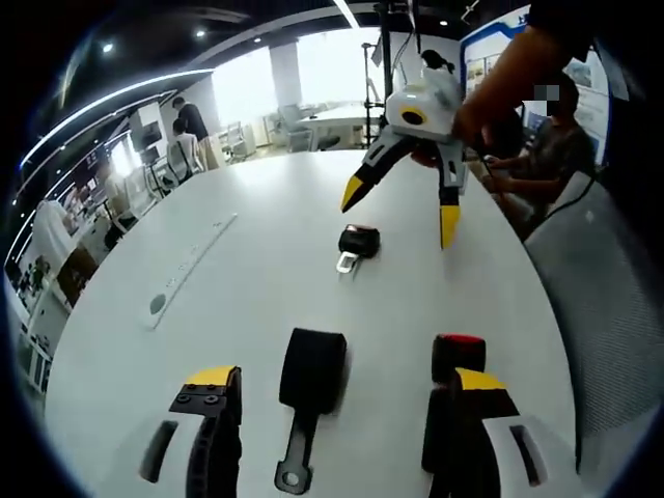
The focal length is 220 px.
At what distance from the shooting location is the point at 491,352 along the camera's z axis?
0.181 metres

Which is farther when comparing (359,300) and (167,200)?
(167,200)

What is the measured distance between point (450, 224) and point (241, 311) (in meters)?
0.269

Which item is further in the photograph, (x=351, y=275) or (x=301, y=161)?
(x=301, y=161)

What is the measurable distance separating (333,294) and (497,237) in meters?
0.292

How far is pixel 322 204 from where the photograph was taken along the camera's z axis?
41.4 cm

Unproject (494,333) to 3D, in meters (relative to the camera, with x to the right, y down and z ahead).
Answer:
(0.168, 0.076, 0.195)

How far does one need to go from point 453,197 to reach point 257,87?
502.5cm

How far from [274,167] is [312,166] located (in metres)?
0.147

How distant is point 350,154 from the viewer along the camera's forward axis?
661 mm

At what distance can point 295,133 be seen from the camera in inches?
79.63

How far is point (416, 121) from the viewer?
195mm

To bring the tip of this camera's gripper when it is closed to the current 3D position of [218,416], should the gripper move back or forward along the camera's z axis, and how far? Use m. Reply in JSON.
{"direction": "back", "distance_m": 0.061}

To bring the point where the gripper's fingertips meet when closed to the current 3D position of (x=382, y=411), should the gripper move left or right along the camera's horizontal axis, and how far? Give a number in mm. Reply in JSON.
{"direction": "right", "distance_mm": 30}

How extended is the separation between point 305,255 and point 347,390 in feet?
0.637

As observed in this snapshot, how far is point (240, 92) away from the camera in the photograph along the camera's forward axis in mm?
3201

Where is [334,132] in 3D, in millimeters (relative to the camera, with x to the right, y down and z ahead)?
(-96, -1438, 2058)

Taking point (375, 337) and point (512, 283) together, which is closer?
point (375, 337)

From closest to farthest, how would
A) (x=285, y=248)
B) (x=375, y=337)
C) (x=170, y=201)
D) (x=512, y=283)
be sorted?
1. (x=375, y=337)
2. (x=512, y=283)
3. (x=285, y=248)
4. (x=170, y=201)

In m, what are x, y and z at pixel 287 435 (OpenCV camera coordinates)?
(-0.049, 0.149, 0.147)

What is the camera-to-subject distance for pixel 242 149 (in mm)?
3336

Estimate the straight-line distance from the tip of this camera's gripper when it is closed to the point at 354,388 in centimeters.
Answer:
8.2

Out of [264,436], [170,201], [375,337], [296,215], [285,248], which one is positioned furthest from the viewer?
[170,201]

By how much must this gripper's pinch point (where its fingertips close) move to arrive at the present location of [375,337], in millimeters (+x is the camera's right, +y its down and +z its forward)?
(29, 14, 98)

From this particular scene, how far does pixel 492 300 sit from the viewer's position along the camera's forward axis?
226mm

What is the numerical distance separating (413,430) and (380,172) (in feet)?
0.918

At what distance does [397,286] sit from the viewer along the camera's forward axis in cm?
25.7
